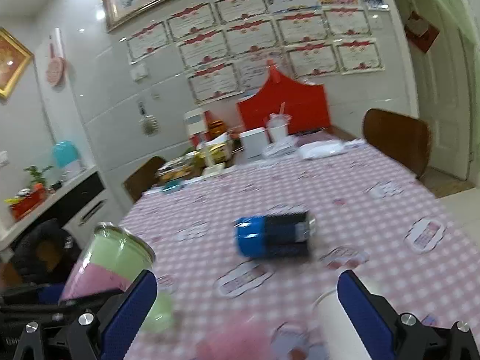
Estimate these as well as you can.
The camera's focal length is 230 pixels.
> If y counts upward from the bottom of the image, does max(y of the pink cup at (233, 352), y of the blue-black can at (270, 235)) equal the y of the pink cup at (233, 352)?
No.
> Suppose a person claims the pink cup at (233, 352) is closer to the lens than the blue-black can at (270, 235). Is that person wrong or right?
Right.
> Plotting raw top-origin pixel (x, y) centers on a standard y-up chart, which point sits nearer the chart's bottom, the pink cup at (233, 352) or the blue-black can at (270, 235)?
The blue-black can.
